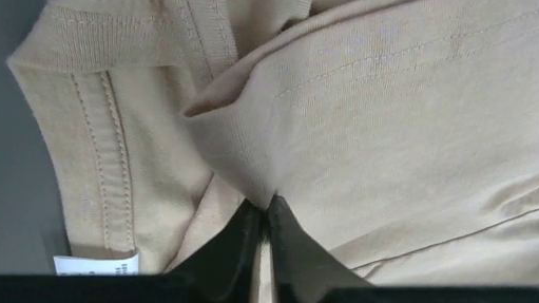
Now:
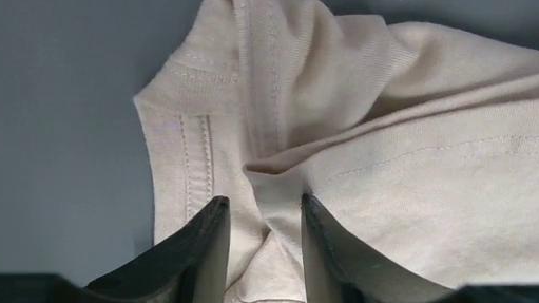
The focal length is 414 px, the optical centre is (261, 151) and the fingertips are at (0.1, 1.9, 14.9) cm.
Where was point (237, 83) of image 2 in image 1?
[142, 25]
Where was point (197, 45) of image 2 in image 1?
out of view
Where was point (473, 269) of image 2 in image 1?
[413, 199]
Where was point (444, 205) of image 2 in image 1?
[385, 134]
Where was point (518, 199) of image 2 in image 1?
[455, 116]
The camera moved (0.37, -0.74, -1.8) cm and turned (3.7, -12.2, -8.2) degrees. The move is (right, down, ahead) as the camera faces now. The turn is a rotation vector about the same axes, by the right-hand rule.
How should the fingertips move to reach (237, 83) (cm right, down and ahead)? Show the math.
Same point in image 1: (142, 25)
Lens distortion: small
With the camera's turn undone = (142, 25) rotated by (-3.7, 12.2, 8.2) degrees = (250, 49)
Disparity in y = 49 − 83 = -34 px
Pixels from centre = 49 − 151 = -102 px
Depth = (focal length × move down − pixels from centre × move ahead) / disparity = (414 × (-0.74) − (-102) × (-1.8)) / (-34) = (-306.36 − 183.6) / (-34) = -489.96 / (-34) = 14.4 cm
Right of the camera = (x − centre x) × depth / focal length = (237 − 261) × 14.4 / 414 = -0.8 cm
Down from the camera = (y − centre y) × depth / focal length = (83 − 151) × 14.4 / 414 = -2.4 cm
Offset = (right, down, depth) − fingertips = (-0.8, -2.4, 14.4) − (0.1, 1.9, 14.9) = (-0.9, -4.3, -0.5) cm
Would closing now pinch that exact spot? no
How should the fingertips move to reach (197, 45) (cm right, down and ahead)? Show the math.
Same point in image 1: out of view, so can't triangulate
Depth by eye ≈ 13.0 cm
Right of the camera = (x − centre x) × depth / focal length = (197 − 261) × 13.0 / 414 = -2.0 cm
Down from the camera = (y − centre y) × depth / focal length = (45 − 151) × 13.0 / 414 = -3.3 cm
Offset = (right, down, depth) − fingertips = (-2.0, -3.3, 13.0) − (0.1, 1.9, 14.9) = (-2.1, -5.2, -1.9) cm
Would closing now pinch that exact spot? no
